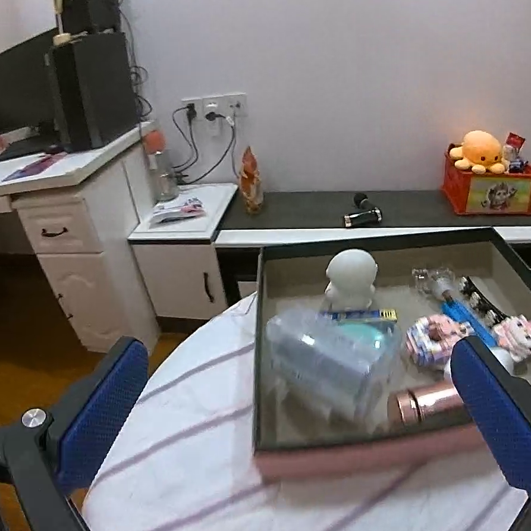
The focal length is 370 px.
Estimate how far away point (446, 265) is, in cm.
40.6
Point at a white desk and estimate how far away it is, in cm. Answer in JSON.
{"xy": [37, 198], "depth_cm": 87.5}
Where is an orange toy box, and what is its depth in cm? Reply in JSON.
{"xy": [490, 187], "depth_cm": 110.6}
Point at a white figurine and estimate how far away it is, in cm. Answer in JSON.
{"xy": [349, 272], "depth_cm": 33.9}
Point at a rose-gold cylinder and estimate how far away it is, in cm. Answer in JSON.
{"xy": [427, 402], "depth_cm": 22.4}
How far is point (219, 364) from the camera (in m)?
0.324
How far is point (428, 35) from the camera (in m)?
1.077
